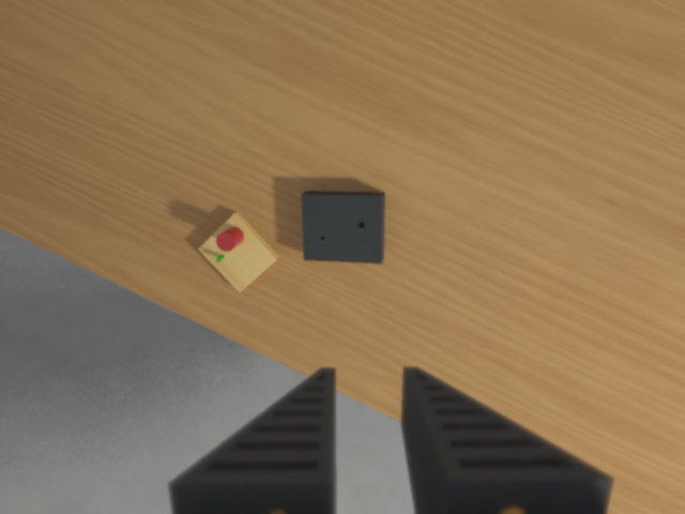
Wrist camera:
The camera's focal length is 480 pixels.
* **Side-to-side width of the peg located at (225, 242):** 2 cm
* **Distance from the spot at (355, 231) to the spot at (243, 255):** 13 cm
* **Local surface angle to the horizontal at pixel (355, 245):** 0°
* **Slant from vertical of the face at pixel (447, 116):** 90°
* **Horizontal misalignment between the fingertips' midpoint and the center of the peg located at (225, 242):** 20 cm
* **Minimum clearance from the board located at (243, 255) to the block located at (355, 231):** 3 cm
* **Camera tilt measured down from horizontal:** 69°
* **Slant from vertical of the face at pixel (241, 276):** 90°
